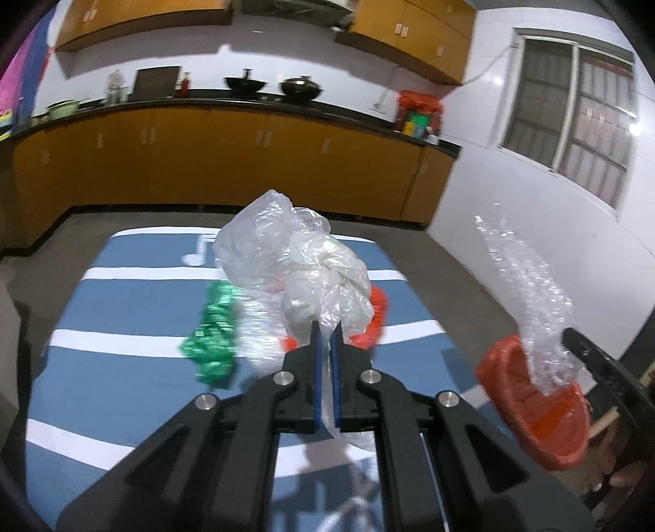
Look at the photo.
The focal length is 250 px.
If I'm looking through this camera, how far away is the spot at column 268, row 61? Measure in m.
about 1.42 m
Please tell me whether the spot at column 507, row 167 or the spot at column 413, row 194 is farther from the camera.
the spot at column 413, row 194
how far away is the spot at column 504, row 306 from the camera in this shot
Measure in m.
about 1.39 m
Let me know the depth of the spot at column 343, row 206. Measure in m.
about 1.78 m
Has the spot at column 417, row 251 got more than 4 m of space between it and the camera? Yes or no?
no
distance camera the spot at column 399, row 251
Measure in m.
about 1.69 m
